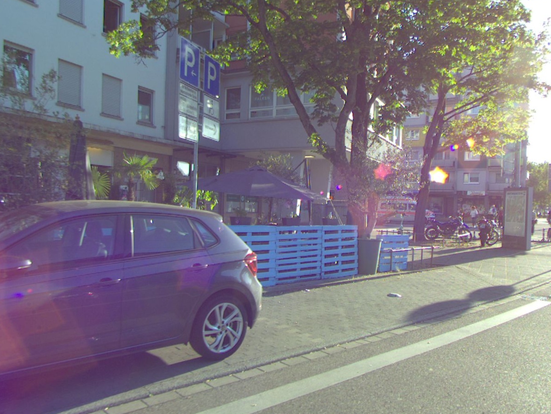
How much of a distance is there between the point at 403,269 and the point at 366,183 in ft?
6.80

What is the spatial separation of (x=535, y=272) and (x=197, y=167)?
59.9 ft

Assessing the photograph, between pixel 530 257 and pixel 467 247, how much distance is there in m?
2.54

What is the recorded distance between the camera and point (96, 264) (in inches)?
141

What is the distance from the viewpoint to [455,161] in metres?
59.8

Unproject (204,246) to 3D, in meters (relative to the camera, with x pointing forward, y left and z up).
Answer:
(4.35, 0.68, -0.36)

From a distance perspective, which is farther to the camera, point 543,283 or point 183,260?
point 543,283

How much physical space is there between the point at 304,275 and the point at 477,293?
3.16 m

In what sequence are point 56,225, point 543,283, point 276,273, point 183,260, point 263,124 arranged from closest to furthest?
point 56,225
point 183,260
point 276,273
point 543,283
point 263,124

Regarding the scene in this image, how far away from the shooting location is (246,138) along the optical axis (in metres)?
23.9

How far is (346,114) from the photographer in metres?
10.4

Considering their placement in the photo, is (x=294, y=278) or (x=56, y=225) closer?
(x=56, y=225)

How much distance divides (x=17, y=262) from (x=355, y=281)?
6.71 m

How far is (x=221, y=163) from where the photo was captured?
24671mm

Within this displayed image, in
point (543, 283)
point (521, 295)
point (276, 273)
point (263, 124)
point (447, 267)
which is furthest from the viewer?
point (263, 124)

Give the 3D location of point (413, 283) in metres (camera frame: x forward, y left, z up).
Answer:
(9.05, -2.67, -1.44)

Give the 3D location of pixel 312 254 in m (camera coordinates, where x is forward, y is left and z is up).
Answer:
(9.00, -0.72, -0.90)

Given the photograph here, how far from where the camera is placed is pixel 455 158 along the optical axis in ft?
192

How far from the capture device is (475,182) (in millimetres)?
58463

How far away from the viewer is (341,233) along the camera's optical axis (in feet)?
30.3

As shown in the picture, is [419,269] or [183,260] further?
[419,269]

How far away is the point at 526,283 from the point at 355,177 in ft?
13.8

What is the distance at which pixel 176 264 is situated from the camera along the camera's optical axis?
13.3 ft
